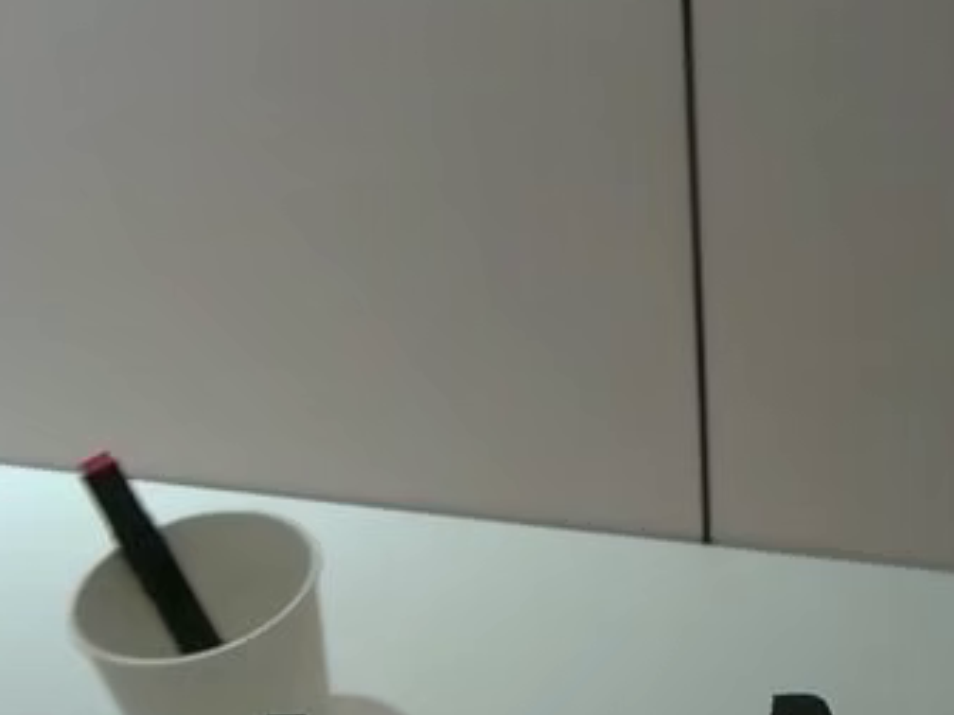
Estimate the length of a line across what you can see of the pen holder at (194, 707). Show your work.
Actual size ≈ 7.4 cm
Opposite edges: (104, 680), (325, 662)
Size in pixels = √((325 − 104)² + (680 − 662)²) = 222 px
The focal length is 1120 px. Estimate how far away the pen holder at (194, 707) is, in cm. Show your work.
Depth = focal length × actual size / size in pixels = 1120 × 7.4 / 222 = 37.3 cm
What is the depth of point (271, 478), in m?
0.649
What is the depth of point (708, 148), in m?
0.465
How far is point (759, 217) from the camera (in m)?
0.473
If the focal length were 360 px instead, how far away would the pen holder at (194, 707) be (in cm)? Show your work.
Depth = focal length × actual size / size in pixels = 360 × 7.4 / 222 = 12.0 cm
